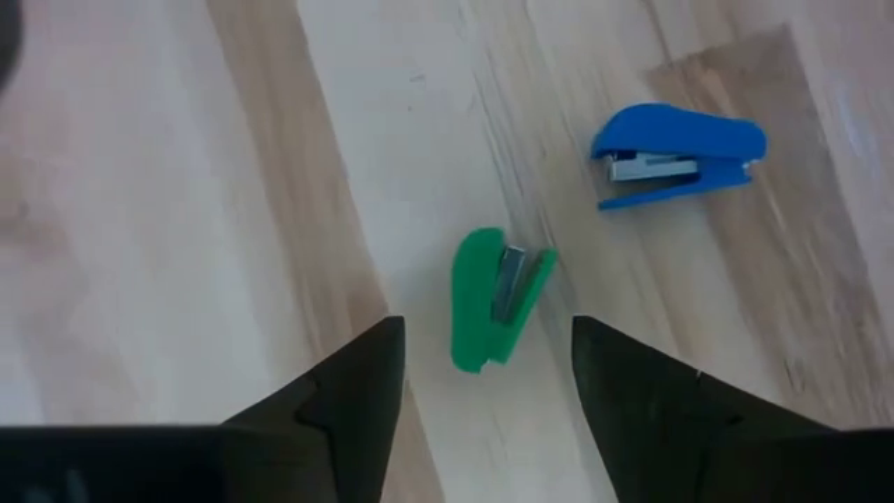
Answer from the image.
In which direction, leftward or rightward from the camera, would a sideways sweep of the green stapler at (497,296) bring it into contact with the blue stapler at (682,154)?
Rightward.
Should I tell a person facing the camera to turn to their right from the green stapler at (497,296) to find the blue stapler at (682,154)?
No.
